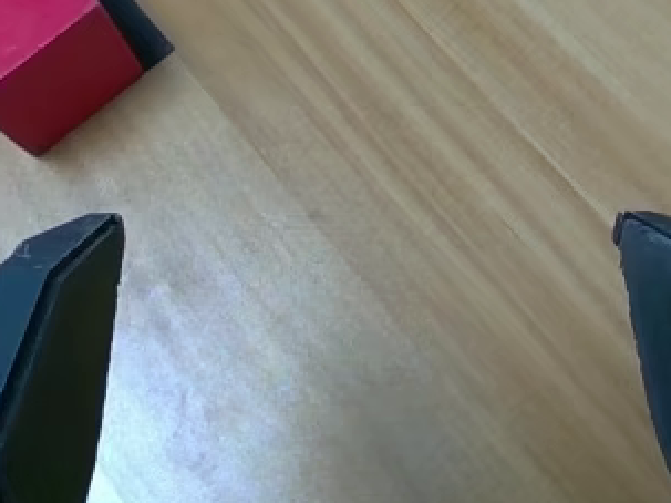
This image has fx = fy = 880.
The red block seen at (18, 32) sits 0.203 m from the camera.
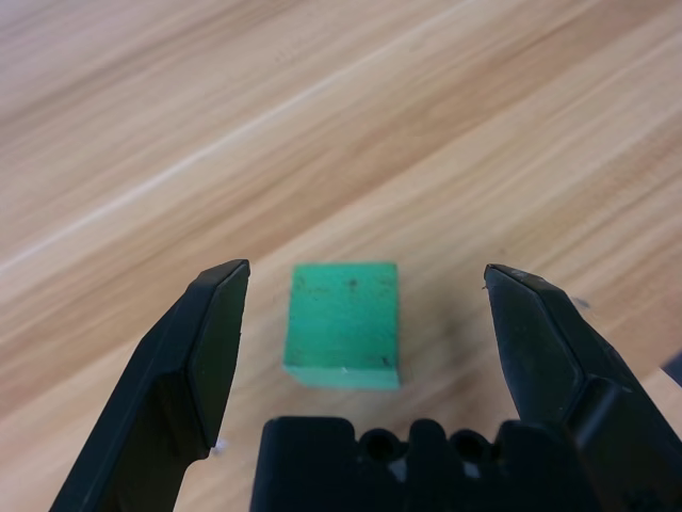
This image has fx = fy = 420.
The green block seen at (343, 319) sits 0.147 m from the camera.
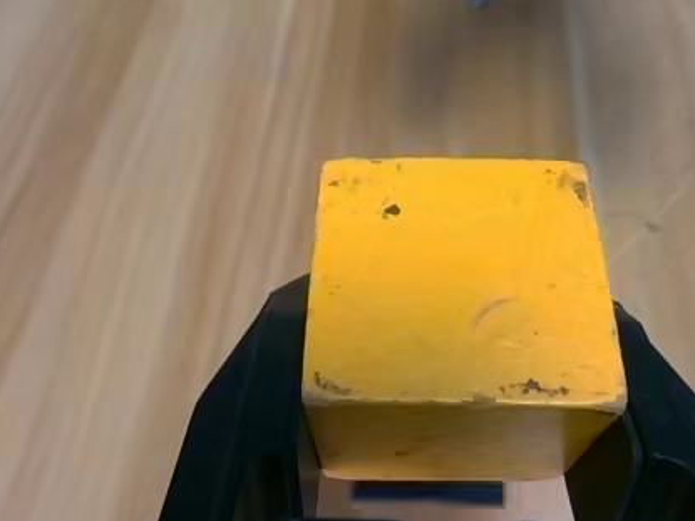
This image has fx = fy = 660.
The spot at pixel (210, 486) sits 0.073 m from the camera.
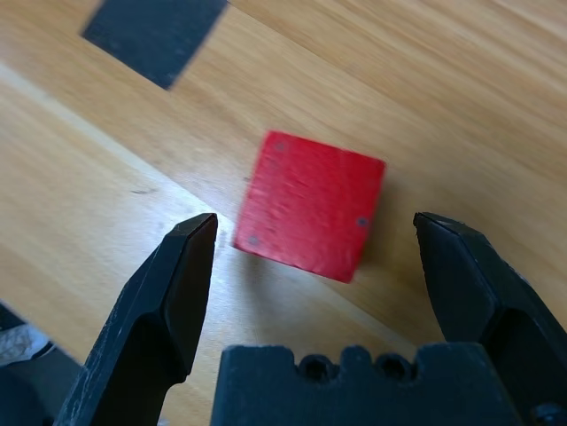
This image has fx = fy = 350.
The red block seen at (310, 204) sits 0.109 m from the camera.
